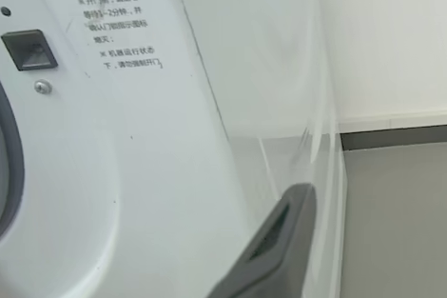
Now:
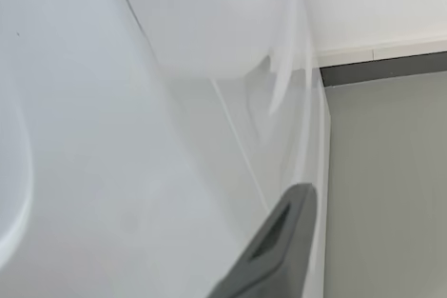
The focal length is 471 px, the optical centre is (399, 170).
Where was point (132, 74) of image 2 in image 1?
[215, 170]
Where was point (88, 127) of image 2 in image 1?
[171, 207]
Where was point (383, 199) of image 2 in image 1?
[395, 262]
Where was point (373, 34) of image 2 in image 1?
[391, 106]
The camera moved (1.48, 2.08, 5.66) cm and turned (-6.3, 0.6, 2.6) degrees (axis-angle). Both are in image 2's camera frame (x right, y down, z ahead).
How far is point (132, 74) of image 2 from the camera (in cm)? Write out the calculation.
Match in image 1: (215, 170)
Lens distortion: small
Without the rotation = (215, 170) rotated by (6.3, -0.6, -2.6) degrees = (207, 126)
Parallax in x = 207 - 132 = 75 px
Pixels from centre = 207 - 399 = -192 px
Depth = (focal length * move right - pixels from centre * move ahead) / parallax = (471 * 1.48 - (-192) * 5.66) / 75 = (697.08 - (-1086.72)) / 75 = 1783.8 / 75 = 23.8 cm
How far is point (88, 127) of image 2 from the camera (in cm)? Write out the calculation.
Match in image 1: (171, 207)
Lens distortion: small
Without the rotation = (171, 207) rotated by (6.3, -0.6, -2.6) degrees = (167, 166)
Parallax in x = 167 - 88 = 79 px
Pixels from centre = 167 - 399 = -232 px
Depth = (focal length * move right - pixels from centre * move ahead) / parallax = (471 * 1.48 - (-232) * 5.66) / 79 = (697.08 - (-1313.12)) / 79 = 2010.2 / 79 = 25.4 cm
